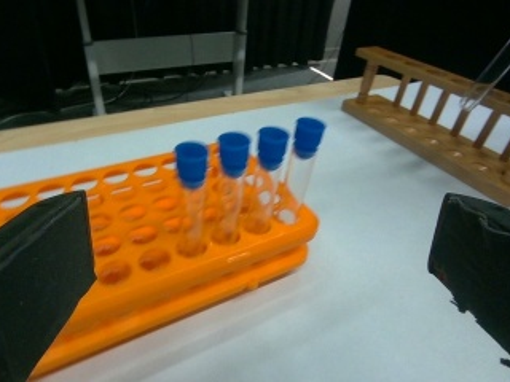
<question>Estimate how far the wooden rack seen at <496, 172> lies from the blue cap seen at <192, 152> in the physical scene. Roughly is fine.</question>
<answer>35 cm</answer>
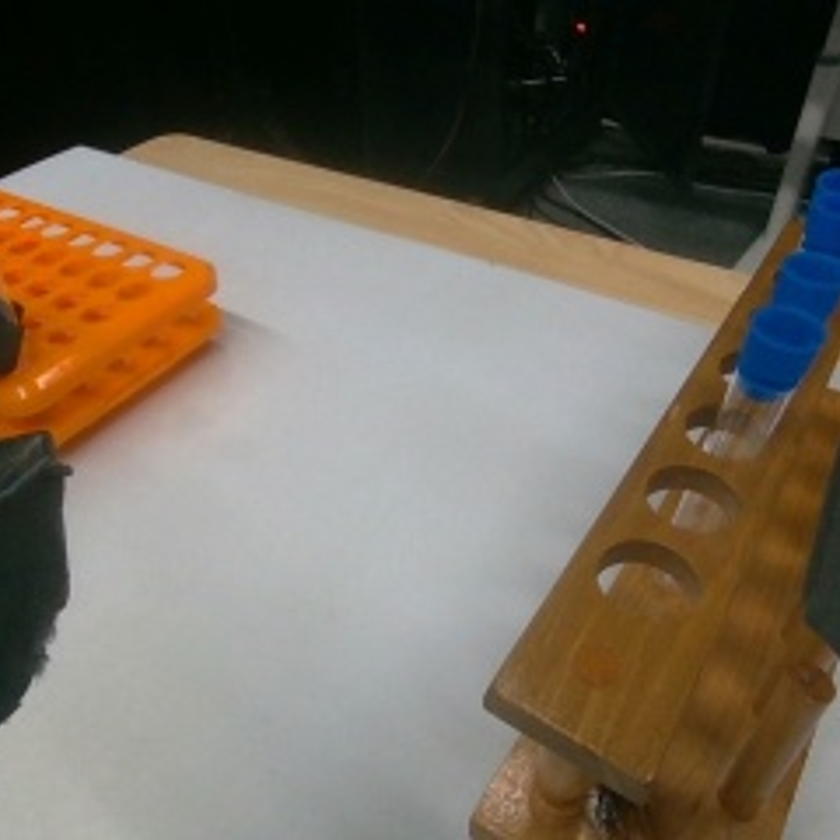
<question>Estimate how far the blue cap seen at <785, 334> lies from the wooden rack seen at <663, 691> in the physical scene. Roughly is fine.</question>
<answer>9 cm</answer>
